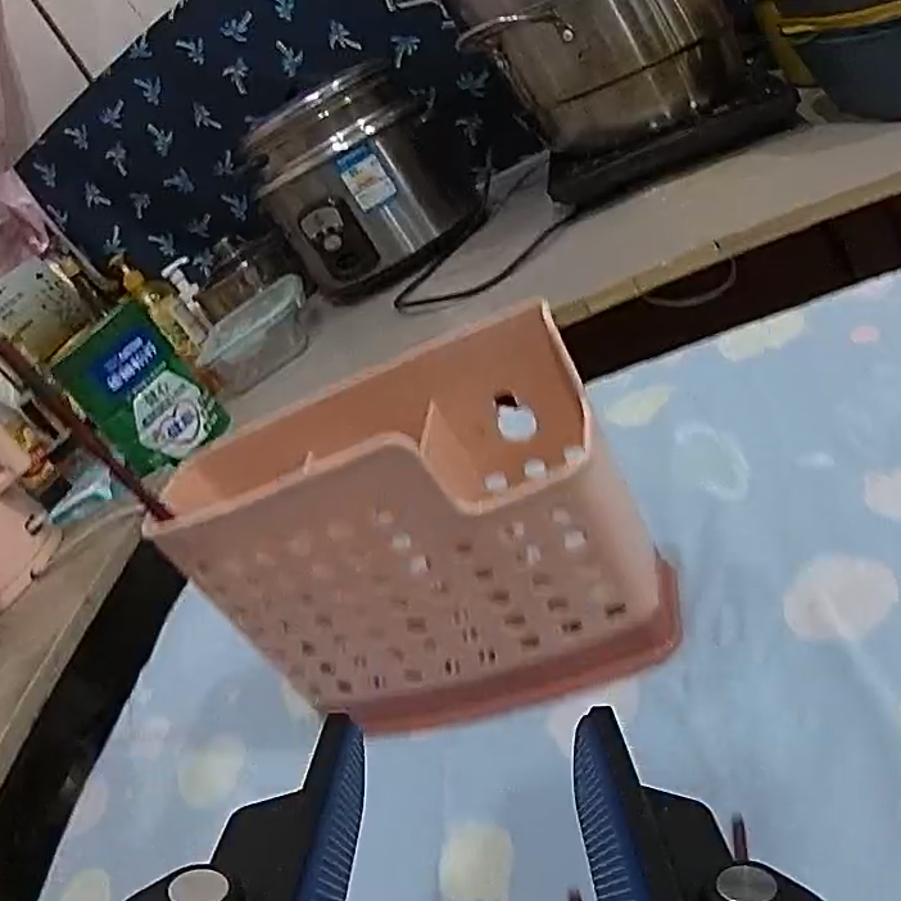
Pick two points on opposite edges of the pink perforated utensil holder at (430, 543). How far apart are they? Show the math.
Real size ≈ 16.0 cm
Edge pixels: (335, 386), (484, 716)
Apparent size = sqrt((484 - 335)^2 + (716 - 386)^2) = 362 px
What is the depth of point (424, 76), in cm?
102.9
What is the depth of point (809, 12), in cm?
54.7
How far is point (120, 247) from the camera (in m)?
1.260
